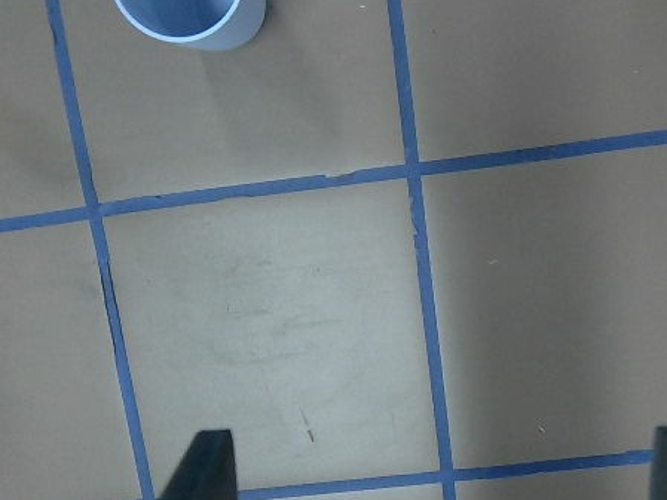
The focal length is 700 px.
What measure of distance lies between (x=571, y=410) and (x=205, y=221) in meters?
0.311

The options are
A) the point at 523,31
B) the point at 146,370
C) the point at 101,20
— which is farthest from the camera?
the point at 146,370

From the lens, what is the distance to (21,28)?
0.526 m

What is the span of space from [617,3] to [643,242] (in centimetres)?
16.8

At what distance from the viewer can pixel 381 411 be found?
534mm

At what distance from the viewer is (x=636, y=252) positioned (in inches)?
19.32

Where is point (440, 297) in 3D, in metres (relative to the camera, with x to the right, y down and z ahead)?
(0.080, 0.036, 0.515)

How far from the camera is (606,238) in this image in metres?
0.492

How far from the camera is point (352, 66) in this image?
0.499 m

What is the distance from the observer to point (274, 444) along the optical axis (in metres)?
0.550

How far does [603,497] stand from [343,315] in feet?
0.816

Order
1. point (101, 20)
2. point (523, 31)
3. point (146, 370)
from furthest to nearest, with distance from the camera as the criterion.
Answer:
point (146, 370), point (101, 20), point (523, 31)

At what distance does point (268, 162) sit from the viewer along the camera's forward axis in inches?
20.36

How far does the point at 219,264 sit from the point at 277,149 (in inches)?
3.85

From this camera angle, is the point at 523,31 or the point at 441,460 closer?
the point at 523,31

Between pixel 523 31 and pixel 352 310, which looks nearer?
pixel 523 31

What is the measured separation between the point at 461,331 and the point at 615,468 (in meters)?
0.162

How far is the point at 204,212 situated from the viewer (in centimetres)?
52.9

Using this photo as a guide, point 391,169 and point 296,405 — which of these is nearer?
point 391,169

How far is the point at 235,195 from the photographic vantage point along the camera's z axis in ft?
1.718

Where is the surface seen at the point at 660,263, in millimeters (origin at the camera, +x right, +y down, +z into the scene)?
(238, 9, 490)

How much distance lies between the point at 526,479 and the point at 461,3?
1.179 ft

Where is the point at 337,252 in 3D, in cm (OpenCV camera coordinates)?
(0.4, 0.2, 52.0)
